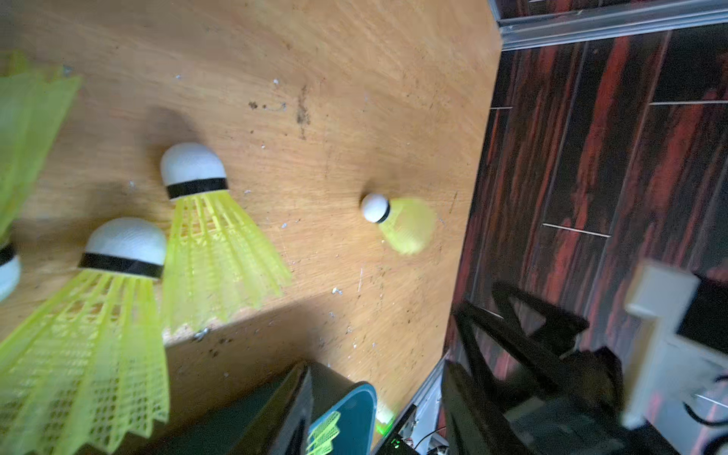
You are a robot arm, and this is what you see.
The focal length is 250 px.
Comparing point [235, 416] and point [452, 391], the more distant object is point [235, 416].
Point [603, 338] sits 0.518m from the camera.
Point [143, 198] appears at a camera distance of 0.126m.
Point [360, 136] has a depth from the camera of 0.246m.
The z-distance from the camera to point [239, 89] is 0.150m.
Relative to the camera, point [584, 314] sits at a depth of 0.531m.
